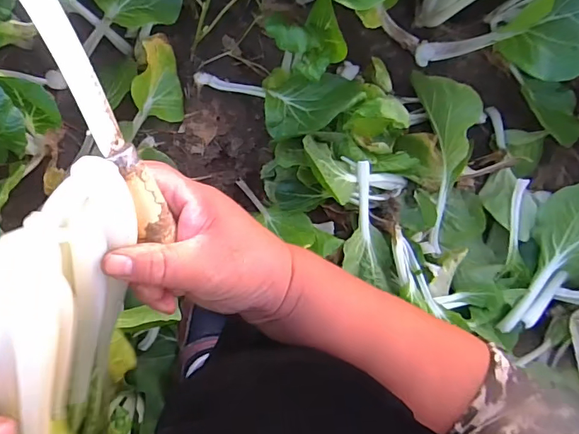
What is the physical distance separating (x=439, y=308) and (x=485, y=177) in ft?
0.754

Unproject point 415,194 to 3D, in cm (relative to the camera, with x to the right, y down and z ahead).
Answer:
(16.3, -3.2, 62.1)

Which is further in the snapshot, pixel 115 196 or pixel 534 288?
pixel 534 288

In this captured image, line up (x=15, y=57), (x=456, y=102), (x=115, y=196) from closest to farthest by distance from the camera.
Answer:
(x=115, y=196) < (x=15, y=57) < (x=456, y=102)

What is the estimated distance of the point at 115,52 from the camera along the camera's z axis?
548 millimetres

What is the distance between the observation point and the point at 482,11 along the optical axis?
69.6 cm

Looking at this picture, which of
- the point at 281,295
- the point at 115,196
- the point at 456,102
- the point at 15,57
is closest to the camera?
the point at 115,196

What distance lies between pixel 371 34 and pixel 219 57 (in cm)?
21.3

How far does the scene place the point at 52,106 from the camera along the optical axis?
0.543 metres

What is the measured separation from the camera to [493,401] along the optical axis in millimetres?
300

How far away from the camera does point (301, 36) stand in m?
0.475

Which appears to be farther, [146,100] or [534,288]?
[534,288]

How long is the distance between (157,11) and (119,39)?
0.066 meters

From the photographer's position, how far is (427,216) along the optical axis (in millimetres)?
618

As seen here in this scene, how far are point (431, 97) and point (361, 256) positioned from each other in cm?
23.0

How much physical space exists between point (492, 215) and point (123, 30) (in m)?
0.550

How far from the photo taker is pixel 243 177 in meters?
0.598

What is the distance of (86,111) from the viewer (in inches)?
8.29

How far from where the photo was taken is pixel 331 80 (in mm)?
555

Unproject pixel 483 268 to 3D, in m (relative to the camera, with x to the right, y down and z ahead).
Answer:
(0.237, 0.062, 0.593)

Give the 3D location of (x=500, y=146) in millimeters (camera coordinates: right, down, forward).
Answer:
(294, -101, 673)

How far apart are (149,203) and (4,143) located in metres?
0.242

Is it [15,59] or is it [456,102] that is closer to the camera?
[15,59]
